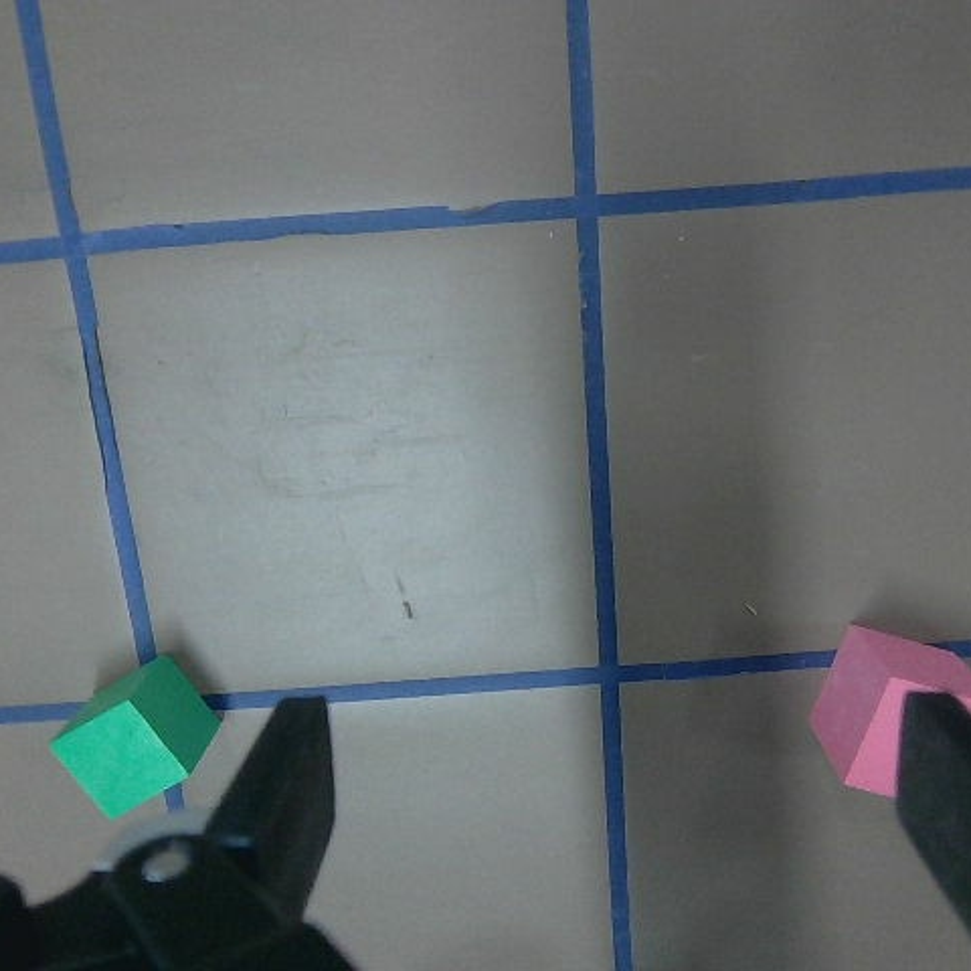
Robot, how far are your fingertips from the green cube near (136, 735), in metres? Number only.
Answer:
0.360
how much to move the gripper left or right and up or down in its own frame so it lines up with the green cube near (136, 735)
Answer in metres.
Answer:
left: 0.210; down: 0.137
